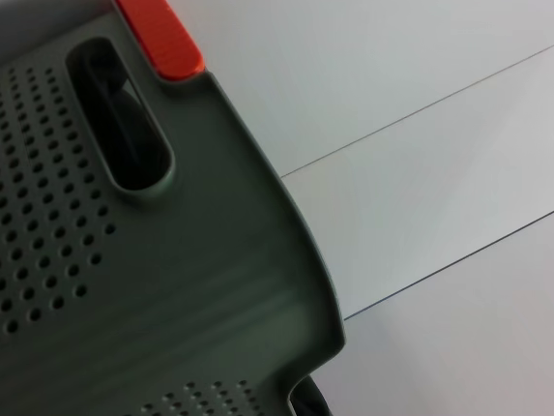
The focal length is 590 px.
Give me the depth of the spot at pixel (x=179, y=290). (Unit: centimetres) It's 24 centimetres away.
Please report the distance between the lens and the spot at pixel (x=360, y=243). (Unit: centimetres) 74 centimetres from the camera.
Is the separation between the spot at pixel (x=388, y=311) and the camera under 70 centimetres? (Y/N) N.
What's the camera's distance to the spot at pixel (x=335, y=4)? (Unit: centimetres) Around 46 centimetres.
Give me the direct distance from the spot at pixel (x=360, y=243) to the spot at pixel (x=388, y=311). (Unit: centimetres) Roughly 19 centimetres.
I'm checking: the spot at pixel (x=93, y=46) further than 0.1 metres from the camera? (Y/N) Y.
